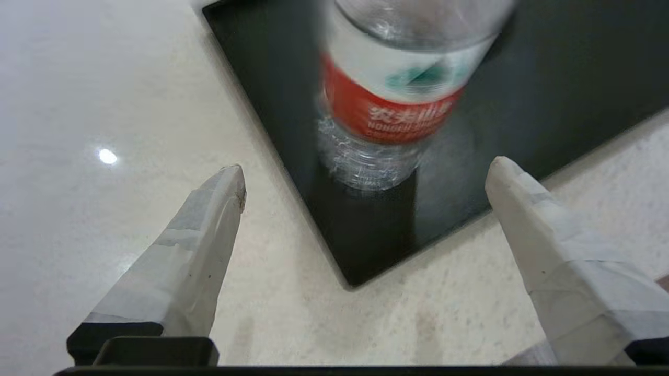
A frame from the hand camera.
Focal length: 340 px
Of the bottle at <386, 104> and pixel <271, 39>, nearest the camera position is the bottle at <386, 104>.
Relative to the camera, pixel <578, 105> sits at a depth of twenty-three centimetres.
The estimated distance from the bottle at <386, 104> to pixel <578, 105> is seventeen centimetres.
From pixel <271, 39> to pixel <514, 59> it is nineteen centimetres.
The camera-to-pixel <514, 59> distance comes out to twenty-five centimetres.
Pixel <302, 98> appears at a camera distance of twenty-five centimetres.
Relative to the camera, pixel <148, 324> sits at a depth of seven centimetres.
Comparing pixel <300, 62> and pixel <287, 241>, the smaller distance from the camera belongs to pixel <287, 241>.
